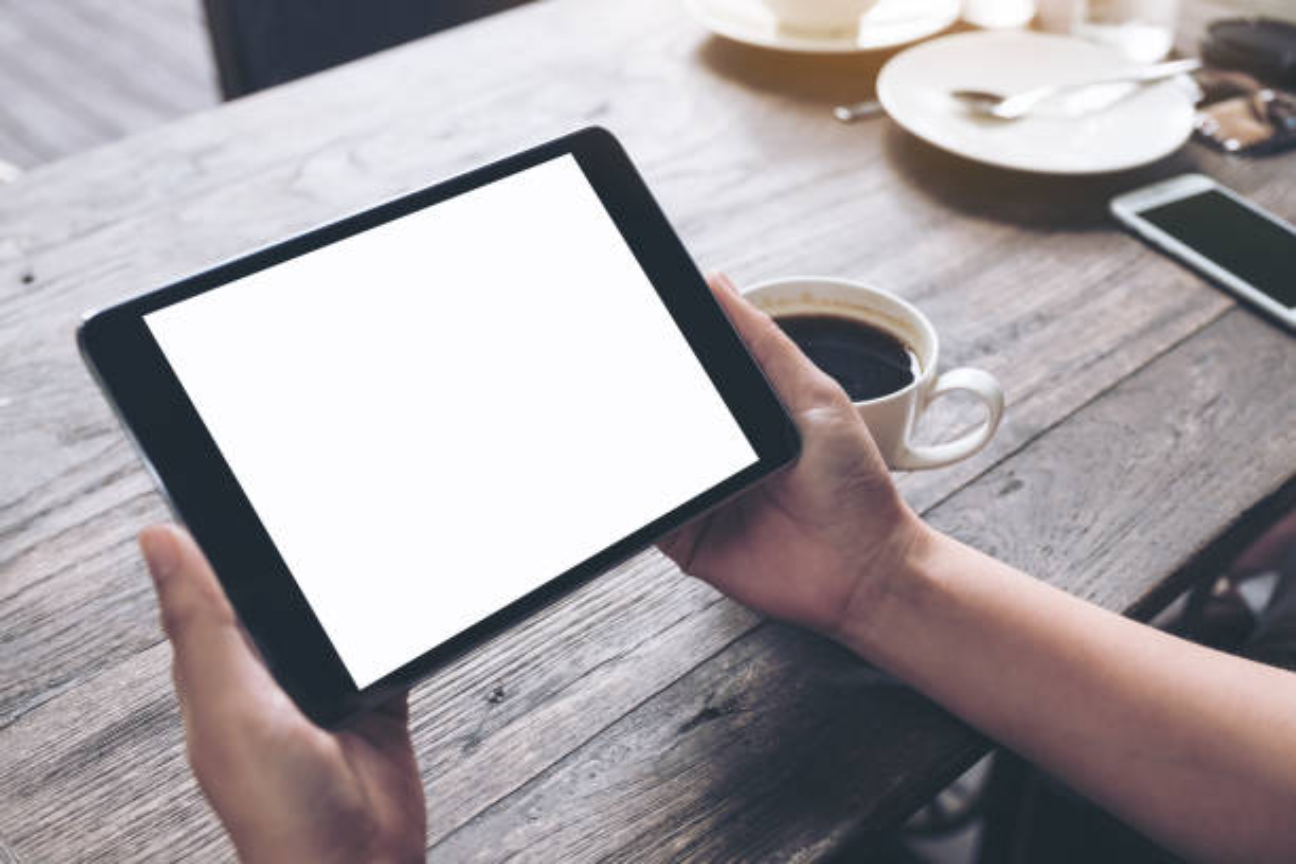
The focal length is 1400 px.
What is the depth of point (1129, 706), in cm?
45.5
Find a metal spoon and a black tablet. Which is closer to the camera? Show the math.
Metal spoon: at (1040, 94), depth: about 72.0 cm
Black tablet: at (441, 416), depth: about 43.4 cm
Comparison: 43.4 < 72.0
Closer: black tablet
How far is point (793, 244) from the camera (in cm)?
65.4
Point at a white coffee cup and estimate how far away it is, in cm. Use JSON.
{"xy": [924, 350], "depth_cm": 50.4}
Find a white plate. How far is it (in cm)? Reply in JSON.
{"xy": [1053, 121], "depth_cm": 71.8}
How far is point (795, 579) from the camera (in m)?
0.484
